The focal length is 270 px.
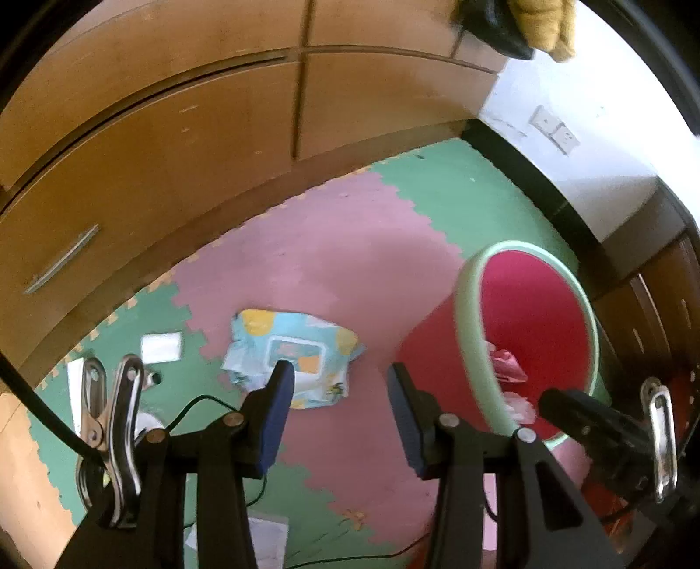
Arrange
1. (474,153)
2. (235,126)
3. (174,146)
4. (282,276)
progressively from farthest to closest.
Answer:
(474,153)
(282,276)
(235,126)
(174,146)

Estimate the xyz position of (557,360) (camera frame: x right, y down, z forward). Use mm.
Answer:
(325, 91, 292)

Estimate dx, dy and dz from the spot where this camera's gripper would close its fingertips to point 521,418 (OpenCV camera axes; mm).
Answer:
(220, 108, 113)

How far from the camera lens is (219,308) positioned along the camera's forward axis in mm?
436

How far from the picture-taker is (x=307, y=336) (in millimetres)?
426

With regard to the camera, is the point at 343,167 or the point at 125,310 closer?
the point at 125,310

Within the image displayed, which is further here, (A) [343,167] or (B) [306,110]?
(A) [343,167]

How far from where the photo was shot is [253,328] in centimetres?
40.8

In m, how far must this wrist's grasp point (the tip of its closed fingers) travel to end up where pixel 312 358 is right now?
0.287

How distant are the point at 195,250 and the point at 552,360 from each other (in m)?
0.652

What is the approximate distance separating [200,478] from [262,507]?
1.297 ft

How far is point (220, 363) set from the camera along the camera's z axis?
15.73 inches

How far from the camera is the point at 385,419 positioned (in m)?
0.404

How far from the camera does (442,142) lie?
31.19 inches

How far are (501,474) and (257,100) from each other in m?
0.404

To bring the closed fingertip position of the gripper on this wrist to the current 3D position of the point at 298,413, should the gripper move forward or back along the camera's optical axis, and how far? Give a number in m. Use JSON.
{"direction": "forward", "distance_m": 0.259}

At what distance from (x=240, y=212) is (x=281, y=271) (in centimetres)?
14.6

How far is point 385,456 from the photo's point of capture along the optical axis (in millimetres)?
378

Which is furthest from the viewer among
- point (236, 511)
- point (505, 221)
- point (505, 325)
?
point (505, 221)

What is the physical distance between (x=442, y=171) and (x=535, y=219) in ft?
1.279

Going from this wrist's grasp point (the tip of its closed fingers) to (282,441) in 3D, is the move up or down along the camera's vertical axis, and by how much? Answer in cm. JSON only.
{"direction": "down", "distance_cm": 18.5}

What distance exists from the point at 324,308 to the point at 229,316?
0.165m

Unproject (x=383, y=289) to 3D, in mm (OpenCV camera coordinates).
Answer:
(84, -18, 500)

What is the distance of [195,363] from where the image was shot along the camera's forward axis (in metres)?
0.391

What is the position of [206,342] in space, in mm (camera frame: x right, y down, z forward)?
(-222, 72, 409)

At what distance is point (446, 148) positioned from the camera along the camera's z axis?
2.542 ft

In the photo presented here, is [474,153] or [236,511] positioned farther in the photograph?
[474,153]
